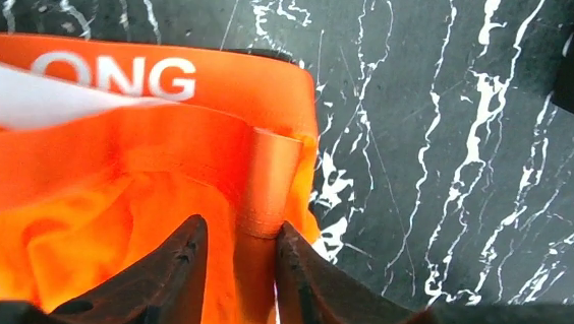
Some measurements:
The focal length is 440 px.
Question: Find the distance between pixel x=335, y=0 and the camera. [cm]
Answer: 18.6 centimetres

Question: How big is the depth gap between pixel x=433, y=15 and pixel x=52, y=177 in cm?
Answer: 6.6 centimetres

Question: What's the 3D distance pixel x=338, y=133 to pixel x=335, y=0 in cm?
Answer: 6.7 centimetres

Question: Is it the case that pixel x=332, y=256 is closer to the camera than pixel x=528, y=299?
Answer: yep

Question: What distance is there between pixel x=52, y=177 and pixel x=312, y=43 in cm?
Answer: 11.8 centimetres

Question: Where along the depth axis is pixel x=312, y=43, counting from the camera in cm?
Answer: 19.2 centimetres

